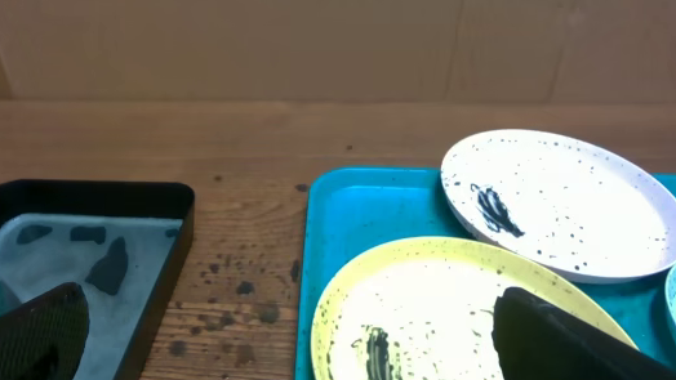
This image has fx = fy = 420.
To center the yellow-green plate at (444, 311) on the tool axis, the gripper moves 0.104 m to the right and 0.144 m down.
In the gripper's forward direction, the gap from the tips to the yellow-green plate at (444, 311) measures 0.137 m.
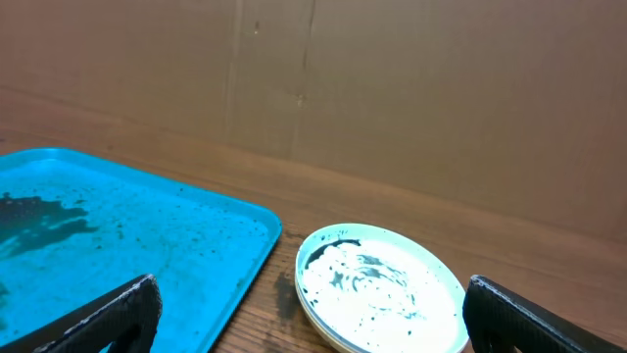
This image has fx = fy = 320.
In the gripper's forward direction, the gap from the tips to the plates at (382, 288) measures 0.189 m.
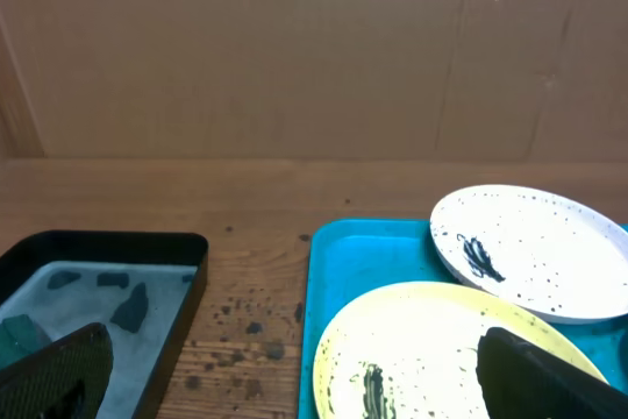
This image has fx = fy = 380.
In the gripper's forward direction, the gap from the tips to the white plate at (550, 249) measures 0.243 m.
